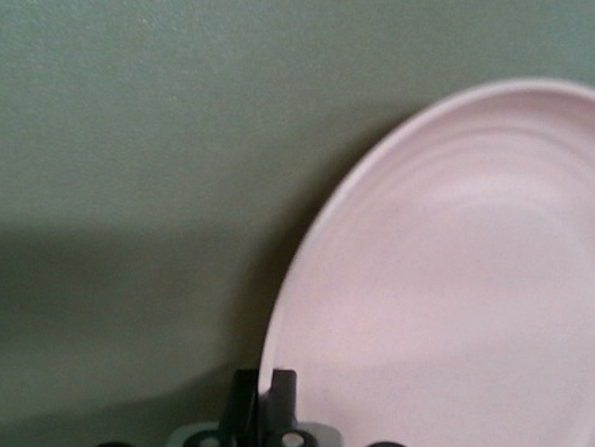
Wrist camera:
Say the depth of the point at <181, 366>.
0.162m

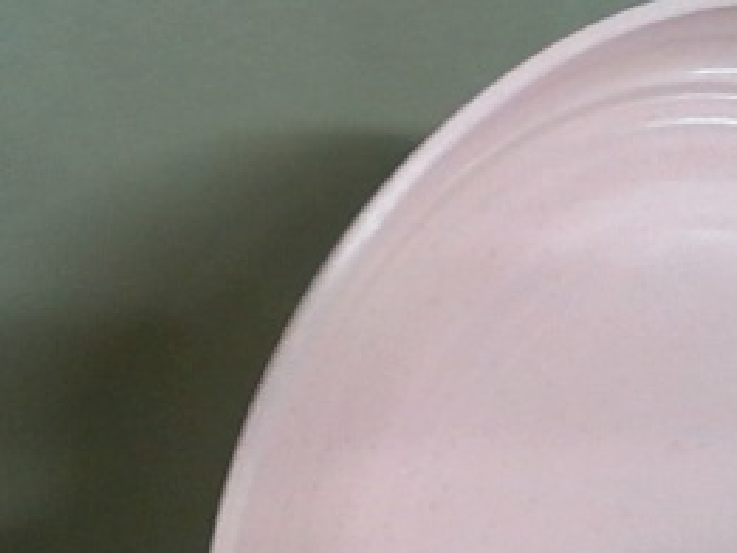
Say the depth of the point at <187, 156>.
0.251m

